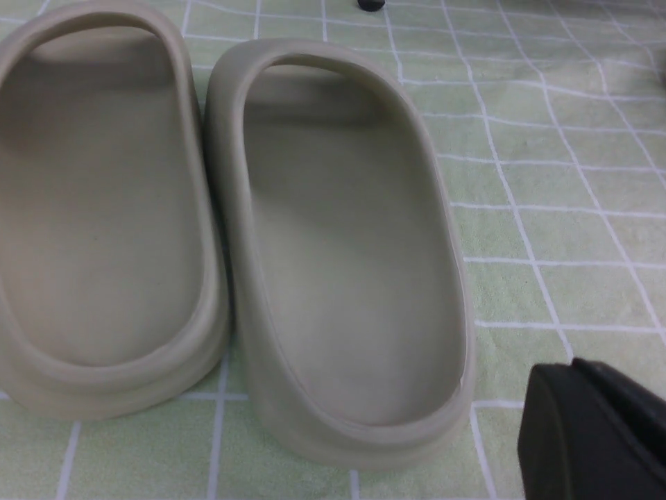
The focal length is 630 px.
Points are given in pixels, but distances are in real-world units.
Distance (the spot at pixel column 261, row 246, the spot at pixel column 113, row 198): 0.067 metres
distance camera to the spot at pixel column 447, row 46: 0.451 metres
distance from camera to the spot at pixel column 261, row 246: 0.266 metres
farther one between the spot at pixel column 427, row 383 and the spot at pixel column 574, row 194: The spot at pixel column 574, row 194
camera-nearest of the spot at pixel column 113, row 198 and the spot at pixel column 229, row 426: The spot at pixel column 229, row 426
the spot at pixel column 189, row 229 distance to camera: 0.253 metres
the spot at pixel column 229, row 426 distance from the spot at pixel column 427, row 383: 0.073 metres
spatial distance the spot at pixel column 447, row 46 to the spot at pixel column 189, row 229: 0.278 metres
